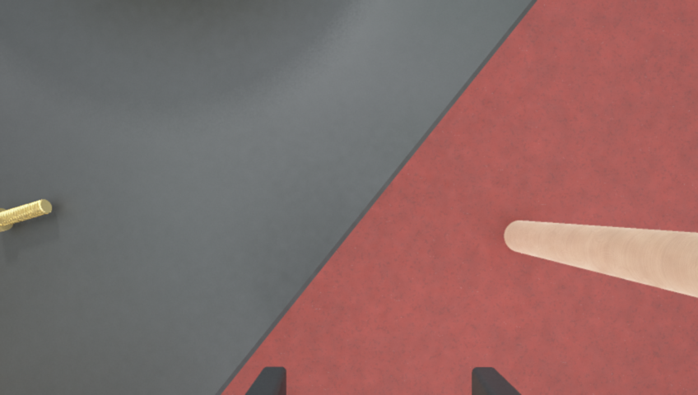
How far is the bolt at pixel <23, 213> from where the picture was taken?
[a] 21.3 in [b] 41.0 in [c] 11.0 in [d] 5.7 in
d
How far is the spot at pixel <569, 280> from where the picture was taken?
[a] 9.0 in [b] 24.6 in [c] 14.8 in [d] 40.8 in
d
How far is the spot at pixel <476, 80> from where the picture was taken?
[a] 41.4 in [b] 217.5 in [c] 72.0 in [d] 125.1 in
a
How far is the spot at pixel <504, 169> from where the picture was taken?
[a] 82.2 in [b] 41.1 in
b
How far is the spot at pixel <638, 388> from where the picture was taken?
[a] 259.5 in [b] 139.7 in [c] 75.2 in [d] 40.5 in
d
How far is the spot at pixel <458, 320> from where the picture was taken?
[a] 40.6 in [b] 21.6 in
a
